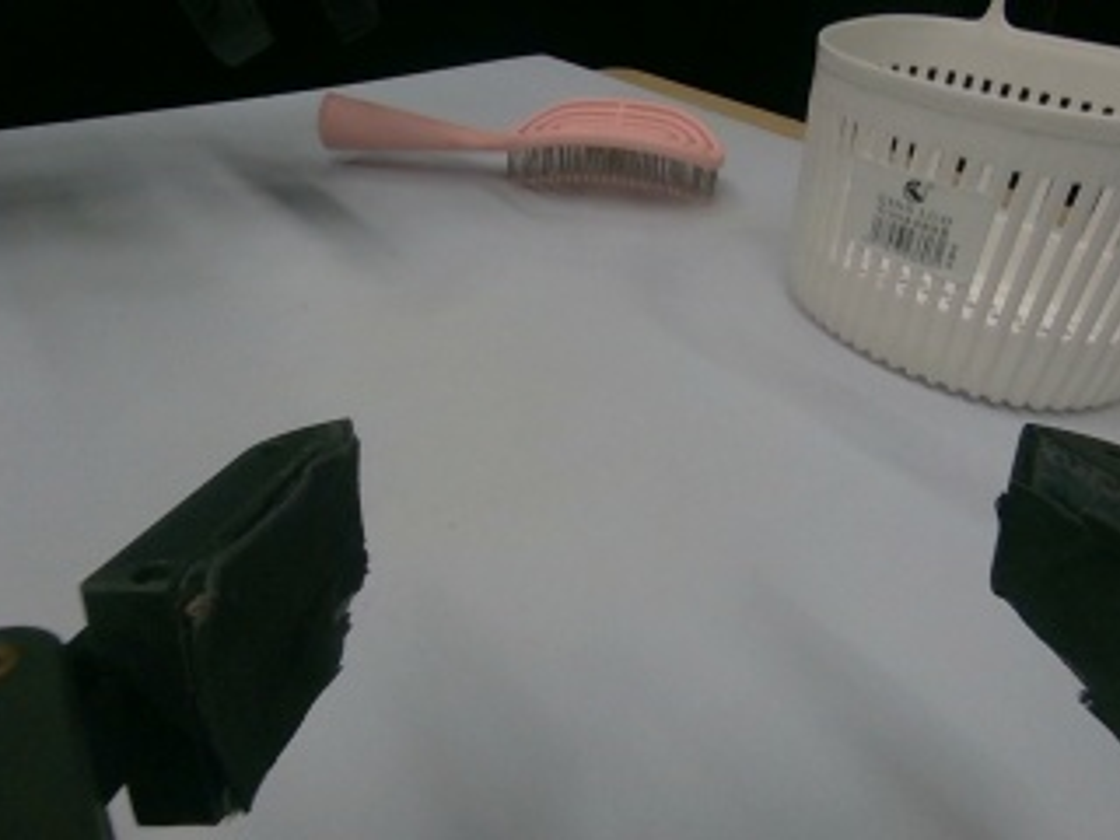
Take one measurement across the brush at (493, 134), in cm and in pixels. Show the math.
True span ~ 23.2 cm
Endpoints: (319, 118), (723, 157)
Apparent span = sqrt((723 - 319)**2 + (157 - 118)**2) = 406 px
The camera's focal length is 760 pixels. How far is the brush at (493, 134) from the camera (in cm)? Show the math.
Depth = focal length * true span / apparent span = 760 * 23.2 / 406 = 43.4 cm
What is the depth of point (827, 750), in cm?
16.4
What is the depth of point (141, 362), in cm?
27.7
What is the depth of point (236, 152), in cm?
45.4
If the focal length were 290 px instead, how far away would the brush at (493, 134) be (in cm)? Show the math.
Depth = focal length * true span / apparent span = 290 * 23.2 / 406 = 16.6 cm
